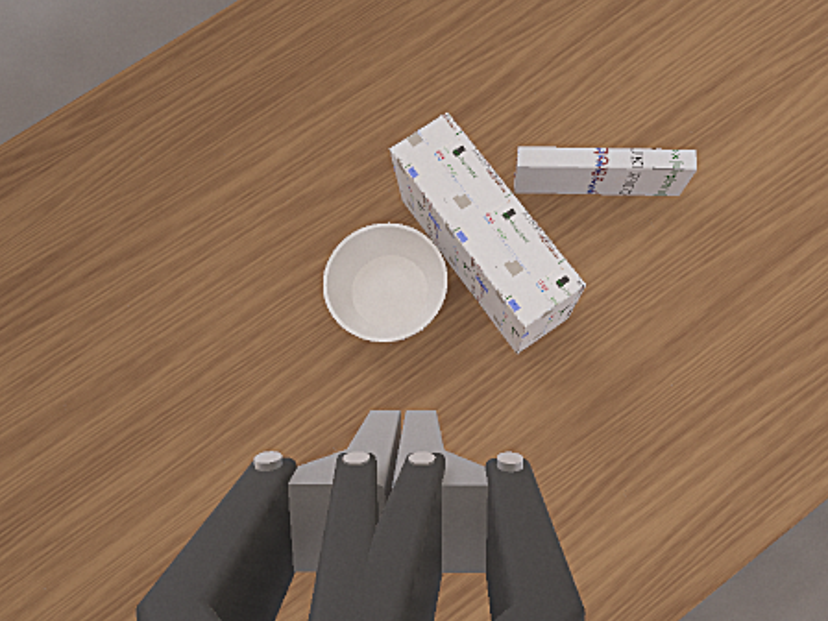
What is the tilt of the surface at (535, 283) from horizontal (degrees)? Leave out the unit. 0
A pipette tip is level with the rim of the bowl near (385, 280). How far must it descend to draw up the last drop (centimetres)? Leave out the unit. 2.5
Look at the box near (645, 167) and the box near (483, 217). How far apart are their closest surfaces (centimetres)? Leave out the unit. 3.1
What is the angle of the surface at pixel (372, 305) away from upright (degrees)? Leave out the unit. 90
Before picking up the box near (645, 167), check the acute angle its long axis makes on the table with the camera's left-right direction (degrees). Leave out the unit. 3
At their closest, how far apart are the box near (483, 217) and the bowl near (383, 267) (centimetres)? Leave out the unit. 0.6
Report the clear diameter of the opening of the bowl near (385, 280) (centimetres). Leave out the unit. 9.1
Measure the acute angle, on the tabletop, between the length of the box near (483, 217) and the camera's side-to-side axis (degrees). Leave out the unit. 56
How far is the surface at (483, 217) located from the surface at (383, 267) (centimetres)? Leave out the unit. 11.1
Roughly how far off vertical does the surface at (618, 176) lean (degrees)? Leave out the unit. 2
